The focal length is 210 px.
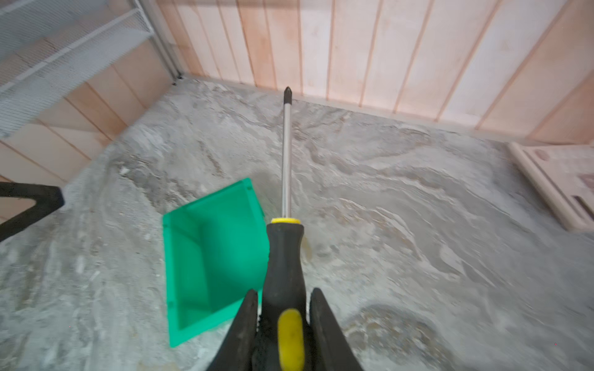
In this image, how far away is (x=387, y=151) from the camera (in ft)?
1.208

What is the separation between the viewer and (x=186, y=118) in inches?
20.52

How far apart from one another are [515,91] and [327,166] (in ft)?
0.963

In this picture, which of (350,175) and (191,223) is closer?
(191,223)

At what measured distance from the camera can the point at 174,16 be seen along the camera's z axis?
0.533 m

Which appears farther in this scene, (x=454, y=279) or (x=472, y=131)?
(x=472, y=131)

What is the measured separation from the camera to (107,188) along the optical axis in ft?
1.430

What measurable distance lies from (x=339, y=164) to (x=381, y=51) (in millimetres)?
201

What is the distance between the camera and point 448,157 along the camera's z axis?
0.342m

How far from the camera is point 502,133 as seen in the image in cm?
35.2

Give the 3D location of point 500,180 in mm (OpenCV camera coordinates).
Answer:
(313, -6, 307)

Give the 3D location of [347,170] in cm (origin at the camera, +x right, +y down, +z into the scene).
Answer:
(10.3, -2.2, 36.1)

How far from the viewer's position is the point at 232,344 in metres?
0.064

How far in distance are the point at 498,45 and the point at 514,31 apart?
0.69 inches

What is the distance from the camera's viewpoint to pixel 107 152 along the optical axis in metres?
0.503

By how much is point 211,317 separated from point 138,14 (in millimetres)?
641

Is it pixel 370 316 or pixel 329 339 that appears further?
pixel 370 316
